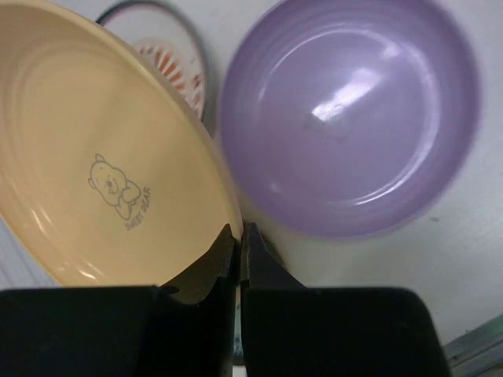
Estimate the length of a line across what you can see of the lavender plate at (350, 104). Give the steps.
True size ≈ 21.0 cm
Edges: (220, 119), (477, 119)
Size in the image = 477 - 220 = 257 px
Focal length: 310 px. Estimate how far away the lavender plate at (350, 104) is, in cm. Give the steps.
Distance from the camera = focal length · true size / size in the image = 310 · 21.0 / 257 = 25.3 cm
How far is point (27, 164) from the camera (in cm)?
19.7
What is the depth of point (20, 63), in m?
0.16
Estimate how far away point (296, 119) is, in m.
0.28
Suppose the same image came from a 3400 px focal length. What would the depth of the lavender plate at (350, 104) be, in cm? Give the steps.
Distance from the camera = focal length · true size / size in the image = 3400 · 21.0 / 257 = 277.8 cm
